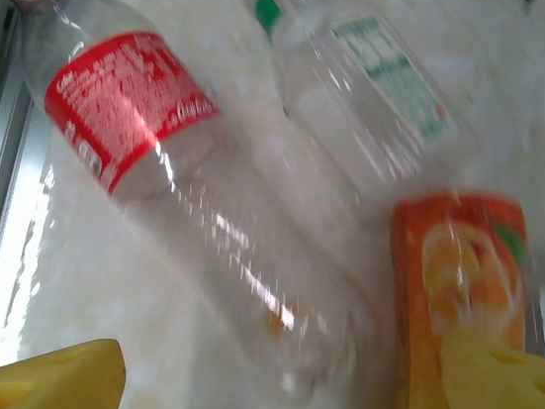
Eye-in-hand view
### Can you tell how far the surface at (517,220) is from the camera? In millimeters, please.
178 mm

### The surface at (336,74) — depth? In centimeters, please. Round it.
18 cm

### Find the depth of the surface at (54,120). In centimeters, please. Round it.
16 cm

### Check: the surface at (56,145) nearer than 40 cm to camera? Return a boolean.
true

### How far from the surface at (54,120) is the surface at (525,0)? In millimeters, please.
351 mm

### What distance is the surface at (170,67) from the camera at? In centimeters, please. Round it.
16 cm

